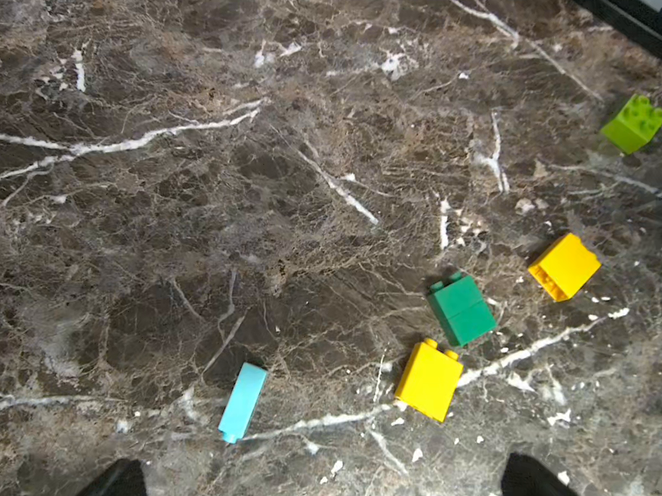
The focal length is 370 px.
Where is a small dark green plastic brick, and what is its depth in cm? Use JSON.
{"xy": [458, 304], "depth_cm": 26.4}
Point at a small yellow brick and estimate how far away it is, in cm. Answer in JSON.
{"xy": [432, 371], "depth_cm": 25.1}
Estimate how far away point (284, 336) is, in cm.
26.6
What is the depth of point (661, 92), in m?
0.344
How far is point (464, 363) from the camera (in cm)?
26.9
